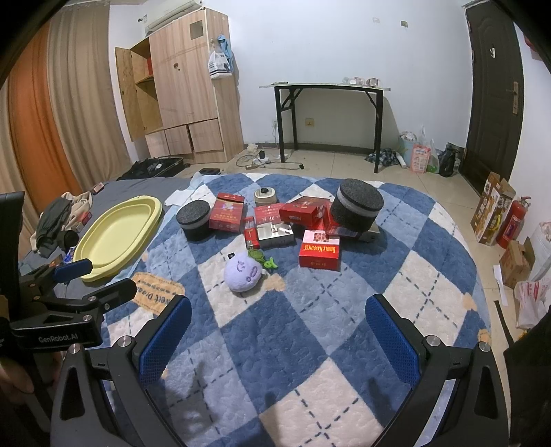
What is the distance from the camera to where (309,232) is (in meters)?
0.356

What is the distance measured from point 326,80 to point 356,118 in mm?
486

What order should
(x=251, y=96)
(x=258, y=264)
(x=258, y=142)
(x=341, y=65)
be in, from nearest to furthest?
(x=258, y=264), (x=341, y=65), (x=251, y=96), (x=258, y=142)

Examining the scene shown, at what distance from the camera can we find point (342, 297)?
0.943 ft

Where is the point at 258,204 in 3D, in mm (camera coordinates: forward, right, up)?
(456, -40, 70)

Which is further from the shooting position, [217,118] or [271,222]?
[217,118]

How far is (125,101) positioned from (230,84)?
1244mm

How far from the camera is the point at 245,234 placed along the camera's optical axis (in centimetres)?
39.1

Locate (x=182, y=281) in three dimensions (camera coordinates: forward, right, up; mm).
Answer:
(349, -165, -77)

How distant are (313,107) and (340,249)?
205.6 centimetres

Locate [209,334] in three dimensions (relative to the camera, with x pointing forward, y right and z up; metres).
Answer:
(0.270, -0.093, -0.135)

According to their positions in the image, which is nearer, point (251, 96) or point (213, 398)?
point (213, 398)

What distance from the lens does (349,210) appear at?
27.4cm

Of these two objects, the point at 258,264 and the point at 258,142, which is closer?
the point at 258,264

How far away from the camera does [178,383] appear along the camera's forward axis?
210mm

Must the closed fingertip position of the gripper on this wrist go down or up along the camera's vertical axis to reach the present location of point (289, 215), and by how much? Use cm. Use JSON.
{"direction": "up", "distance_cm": 7.6}

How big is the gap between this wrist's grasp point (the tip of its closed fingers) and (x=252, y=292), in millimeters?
194

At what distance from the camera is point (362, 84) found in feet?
4.373

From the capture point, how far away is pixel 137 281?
1.171ft

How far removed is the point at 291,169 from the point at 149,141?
182.8 cm

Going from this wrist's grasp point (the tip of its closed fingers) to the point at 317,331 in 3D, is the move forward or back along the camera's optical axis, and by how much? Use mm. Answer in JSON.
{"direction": "forward", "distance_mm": 126}

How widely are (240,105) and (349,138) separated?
1.250m

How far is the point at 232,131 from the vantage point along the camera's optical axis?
2098 mm

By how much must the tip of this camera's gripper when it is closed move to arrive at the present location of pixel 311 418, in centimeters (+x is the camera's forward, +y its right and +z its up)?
(3.9, 3.6, -15.7)

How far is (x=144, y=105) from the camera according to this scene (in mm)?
1925

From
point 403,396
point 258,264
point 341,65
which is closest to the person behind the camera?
point 403,396

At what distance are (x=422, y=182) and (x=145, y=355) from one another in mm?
2047
